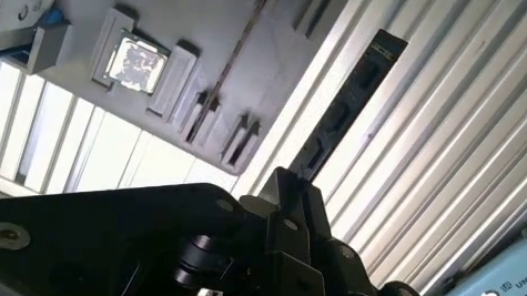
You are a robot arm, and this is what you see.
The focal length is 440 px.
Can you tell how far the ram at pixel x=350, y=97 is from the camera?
14.2 cm

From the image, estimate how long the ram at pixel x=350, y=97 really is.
5.4 cm

